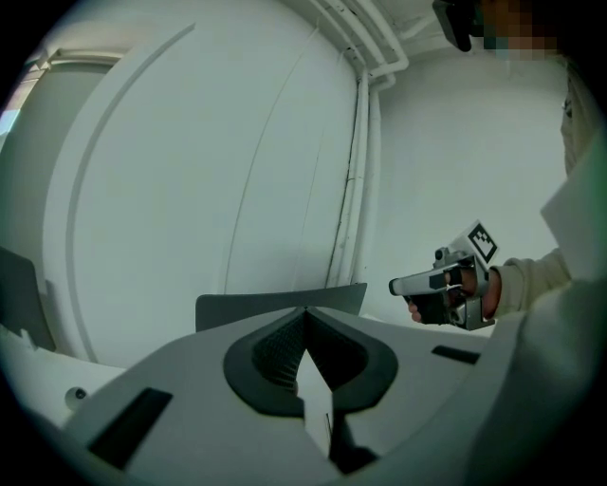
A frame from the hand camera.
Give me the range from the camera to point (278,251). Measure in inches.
Somewhere near 20.9 in.

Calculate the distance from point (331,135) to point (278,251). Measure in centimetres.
Approximately 66.2 cm.

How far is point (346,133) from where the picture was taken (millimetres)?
That's 747 mm.

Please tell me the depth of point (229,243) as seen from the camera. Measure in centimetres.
The depth is 40.8 cm.

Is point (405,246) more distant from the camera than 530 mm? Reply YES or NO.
YES

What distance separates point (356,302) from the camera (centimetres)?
Roughly 73.8 cm from the viewpoint.

